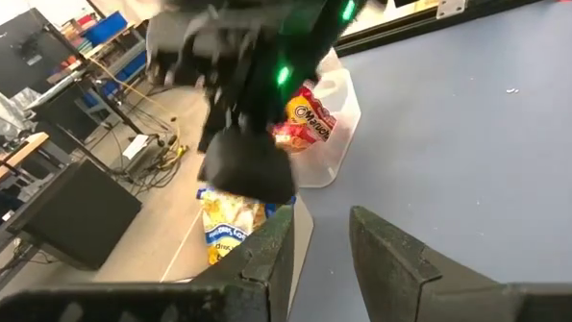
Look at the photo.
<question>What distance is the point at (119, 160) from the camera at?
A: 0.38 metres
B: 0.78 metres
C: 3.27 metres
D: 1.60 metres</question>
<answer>C</answer>
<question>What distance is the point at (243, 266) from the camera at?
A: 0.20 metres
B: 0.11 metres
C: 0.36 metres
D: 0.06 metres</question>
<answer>D</answer>
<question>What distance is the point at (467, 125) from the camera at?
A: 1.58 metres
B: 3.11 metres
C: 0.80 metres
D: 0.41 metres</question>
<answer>D</answer>
